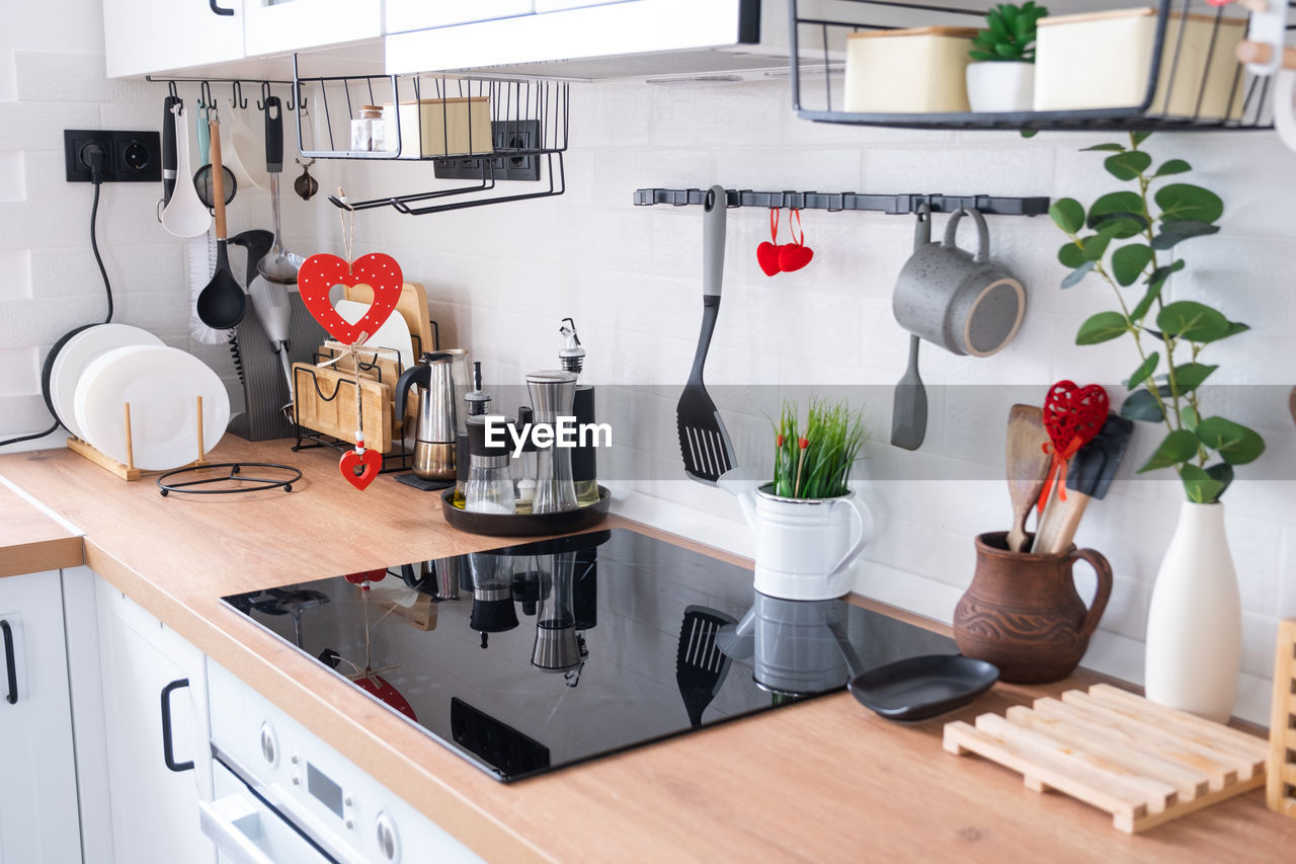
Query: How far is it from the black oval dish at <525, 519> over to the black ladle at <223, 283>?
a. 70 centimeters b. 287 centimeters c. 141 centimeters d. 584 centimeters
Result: a
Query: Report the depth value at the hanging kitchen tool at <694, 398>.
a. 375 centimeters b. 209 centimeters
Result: b
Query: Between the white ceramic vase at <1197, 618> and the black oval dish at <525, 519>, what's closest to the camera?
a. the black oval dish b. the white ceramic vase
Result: b
